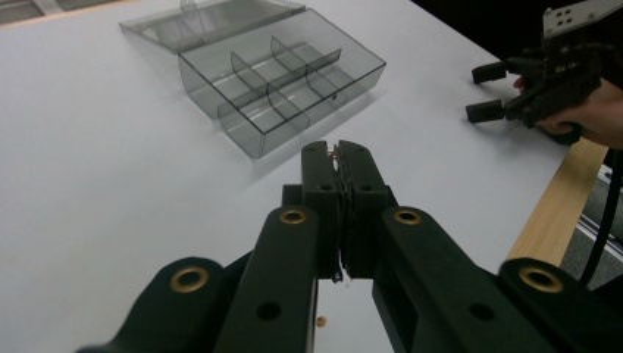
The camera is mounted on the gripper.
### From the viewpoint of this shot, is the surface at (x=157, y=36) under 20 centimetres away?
no

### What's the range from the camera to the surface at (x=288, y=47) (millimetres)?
about 402 millimetres

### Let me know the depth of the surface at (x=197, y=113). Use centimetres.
about 31.6 centimetres

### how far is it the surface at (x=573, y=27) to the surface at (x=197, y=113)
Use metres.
about 0.380 metres

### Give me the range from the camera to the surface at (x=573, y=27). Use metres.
about 0.311 metres

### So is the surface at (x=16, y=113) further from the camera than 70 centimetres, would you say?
no

